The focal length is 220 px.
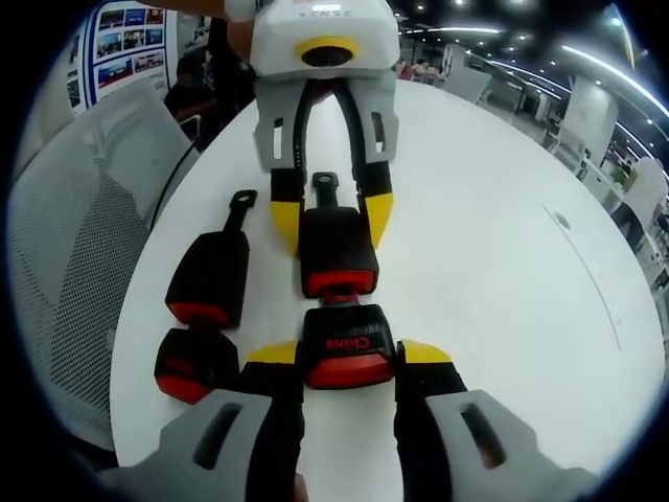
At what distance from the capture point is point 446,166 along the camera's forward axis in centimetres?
28.9

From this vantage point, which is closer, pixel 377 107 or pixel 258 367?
pixel 258 367

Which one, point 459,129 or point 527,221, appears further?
point 459,129

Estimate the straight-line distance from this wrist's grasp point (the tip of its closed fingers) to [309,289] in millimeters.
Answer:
46

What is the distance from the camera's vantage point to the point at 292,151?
126mm

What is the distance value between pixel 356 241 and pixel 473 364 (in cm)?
12.3

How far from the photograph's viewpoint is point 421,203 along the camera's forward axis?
9.06 inches

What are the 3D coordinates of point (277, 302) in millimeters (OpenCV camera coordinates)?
(-45, 37, 148)

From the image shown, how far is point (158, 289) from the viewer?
14.2 cm

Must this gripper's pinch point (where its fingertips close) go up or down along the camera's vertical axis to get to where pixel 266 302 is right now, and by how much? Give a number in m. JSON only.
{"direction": "up", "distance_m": 0.025}

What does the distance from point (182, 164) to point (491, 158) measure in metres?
0.56

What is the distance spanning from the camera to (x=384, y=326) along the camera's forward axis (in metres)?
0.12

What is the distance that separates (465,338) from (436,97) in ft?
3.08

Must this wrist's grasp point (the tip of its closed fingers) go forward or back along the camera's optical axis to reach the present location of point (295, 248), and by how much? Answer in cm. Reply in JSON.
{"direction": "forward", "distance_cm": 3.4}

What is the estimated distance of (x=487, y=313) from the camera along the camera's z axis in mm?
148

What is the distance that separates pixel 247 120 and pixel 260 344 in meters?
0.48

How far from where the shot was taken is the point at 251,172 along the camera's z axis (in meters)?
0.26

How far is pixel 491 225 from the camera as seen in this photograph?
0.717 feet

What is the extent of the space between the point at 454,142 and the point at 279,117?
14.87 inches

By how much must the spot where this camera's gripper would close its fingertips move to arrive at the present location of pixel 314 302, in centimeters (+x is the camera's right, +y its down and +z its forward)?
(-2.3, -2.5, 2.4)

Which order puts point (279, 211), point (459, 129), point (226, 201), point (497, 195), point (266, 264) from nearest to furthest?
1. point (279, 211)
2. point (266, 264)
3. point (226, 201)
4. point (497, 195)
5. point (459, 129)

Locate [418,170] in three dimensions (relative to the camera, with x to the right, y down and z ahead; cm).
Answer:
(10.5, -10.8, 27.4)

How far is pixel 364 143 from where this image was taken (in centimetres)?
13.3

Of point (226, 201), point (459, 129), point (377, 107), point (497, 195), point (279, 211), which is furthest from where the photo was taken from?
point (459, 129)

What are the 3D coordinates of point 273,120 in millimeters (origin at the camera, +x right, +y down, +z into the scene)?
(-42, -81, 116)

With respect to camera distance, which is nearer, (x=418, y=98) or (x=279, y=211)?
(x=279, y=211)

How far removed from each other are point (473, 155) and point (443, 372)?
15.74 inches
